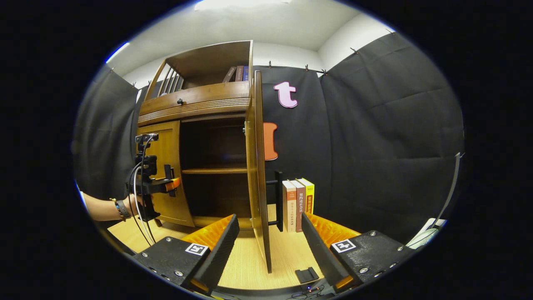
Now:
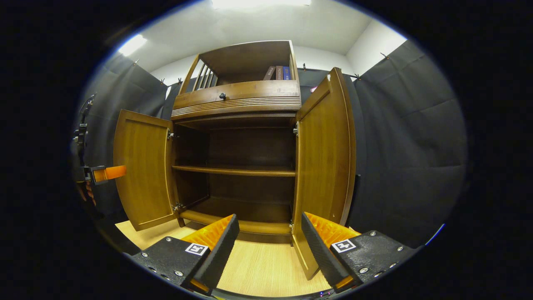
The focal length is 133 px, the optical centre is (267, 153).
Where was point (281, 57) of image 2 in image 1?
[243, 57]
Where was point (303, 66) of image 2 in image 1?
[269, 63]
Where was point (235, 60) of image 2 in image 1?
[200, 62]
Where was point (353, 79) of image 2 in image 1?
[319, 74]
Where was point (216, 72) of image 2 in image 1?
[182, 74]
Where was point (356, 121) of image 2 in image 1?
[320, 116]
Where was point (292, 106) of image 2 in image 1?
[243, 107]
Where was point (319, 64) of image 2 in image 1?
[289, 60]
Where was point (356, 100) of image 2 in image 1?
[321, 96]
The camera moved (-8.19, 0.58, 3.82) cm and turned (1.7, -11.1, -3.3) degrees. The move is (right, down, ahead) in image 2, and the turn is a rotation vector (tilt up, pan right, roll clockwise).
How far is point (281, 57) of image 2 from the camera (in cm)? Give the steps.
Match in image 1: (243, 57)
Lens distortion: too large to triangulate
Depth by eye: about 66.8 cm
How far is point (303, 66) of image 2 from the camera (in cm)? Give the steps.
Match in image 1: (269, 63)
Lens distortion: too large to triangulate
Depth by eye: about 109.5 cm
